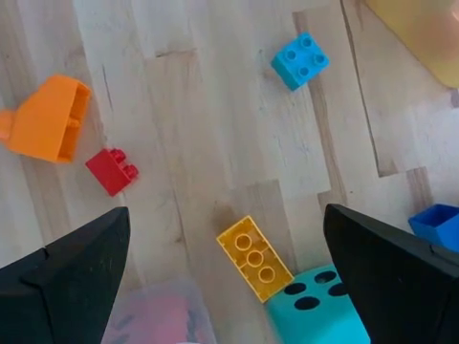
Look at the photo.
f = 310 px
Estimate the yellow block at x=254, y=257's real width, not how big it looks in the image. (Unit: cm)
3.3 cm
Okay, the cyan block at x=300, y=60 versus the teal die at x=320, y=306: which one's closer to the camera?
the teal die
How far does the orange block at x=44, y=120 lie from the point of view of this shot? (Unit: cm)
22.6 cm
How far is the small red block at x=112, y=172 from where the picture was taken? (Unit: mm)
230 mm
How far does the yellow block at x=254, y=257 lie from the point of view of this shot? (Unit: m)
0.248 m
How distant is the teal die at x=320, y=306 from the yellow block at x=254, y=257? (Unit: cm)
5.9 cm
